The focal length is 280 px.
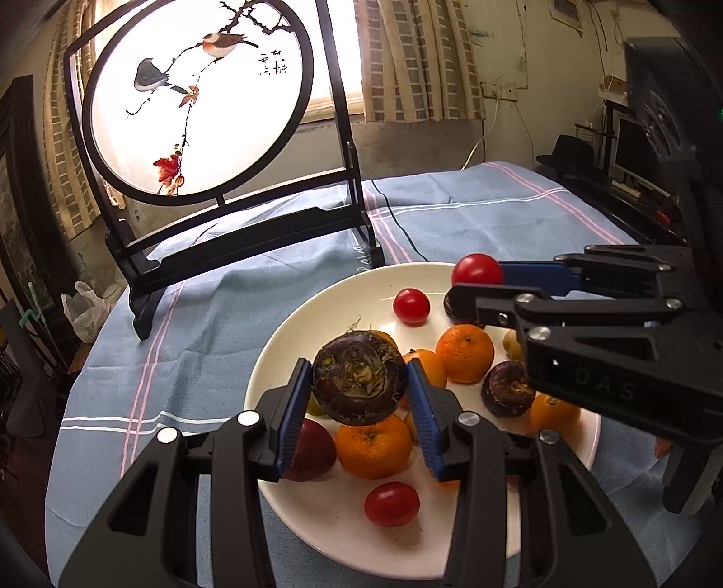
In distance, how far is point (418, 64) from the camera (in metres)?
0.610

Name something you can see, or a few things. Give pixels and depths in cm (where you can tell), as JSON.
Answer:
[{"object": "dark cable", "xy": [396, 222]}, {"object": "plastic bag", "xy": [85, 312]}, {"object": "dark water chestnut", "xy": [359, 378]}, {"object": "round bird painting", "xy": [194, 95], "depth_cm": 21.1}, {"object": "white plate", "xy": [288, 344], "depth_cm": 22.1}]

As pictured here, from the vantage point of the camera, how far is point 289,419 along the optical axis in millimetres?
82

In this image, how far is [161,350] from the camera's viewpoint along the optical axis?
26.6cm

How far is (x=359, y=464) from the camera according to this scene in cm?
13.3

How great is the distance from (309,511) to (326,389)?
0.091 meters

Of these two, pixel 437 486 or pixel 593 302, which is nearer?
pixel 593 302

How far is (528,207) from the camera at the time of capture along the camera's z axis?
400 mm

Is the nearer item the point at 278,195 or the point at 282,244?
the point at 278,195

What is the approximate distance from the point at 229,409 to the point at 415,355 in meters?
0.162

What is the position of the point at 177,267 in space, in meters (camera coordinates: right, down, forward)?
(-0.254, -0.042, 0.331)

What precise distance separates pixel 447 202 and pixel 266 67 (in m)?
0.356

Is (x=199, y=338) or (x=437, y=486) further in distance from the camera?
(x=199, y=338)

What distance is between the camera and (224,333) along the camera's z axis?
279 mm

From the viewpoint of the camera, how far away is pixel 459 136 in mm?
912

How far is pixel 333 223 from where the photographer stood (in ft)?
1.162

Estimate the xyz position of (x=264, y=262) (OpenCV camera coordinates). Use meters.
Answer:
(-0.131, -0.049, 0.374)

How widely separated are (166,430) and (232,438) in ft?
0.078
